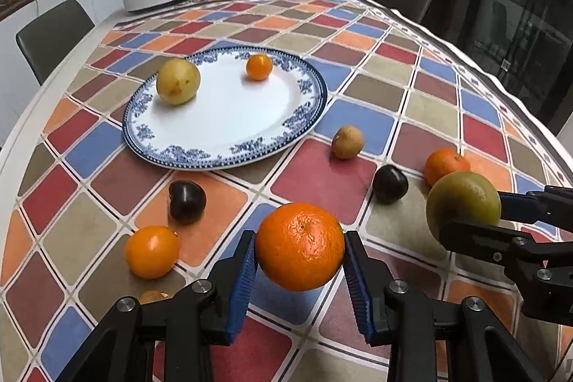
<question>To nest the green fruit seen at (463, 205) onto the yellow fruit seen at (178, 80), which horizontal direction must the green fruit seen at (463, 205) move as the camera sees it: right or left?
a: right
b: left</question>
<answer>b</answer>
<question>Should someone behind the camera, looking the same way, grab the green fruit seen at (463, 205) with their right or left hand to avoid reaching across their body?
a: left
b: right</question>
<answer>b</answer>
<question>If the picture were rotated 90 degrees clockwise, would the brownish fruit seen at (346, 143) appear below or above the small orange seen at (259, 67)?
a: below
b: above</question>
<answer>a</answer>
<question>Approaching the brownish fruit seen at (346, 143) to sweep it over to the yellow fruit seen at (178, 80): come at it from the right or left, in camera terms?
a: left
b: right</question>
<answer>b</answer>
